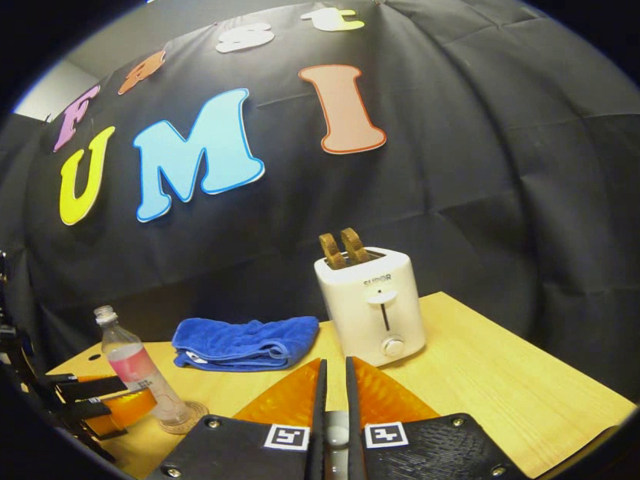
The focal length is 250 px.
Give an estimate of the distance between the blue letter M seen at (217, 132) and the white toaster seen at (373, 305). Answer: 21 inches
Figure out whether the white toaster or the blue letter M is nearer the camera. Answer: the white toaster
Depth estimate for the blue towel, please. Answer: 17 inches
